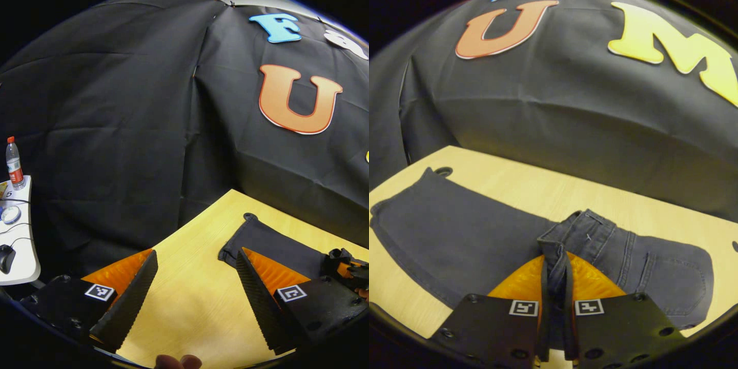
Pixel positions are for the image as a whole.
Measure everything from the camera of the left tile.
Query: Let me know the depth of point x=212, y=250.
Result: ~14.1 in
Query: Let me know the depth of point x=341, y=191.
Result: ~15.0 in
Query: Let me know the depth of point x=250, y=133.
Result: ~21.5 in
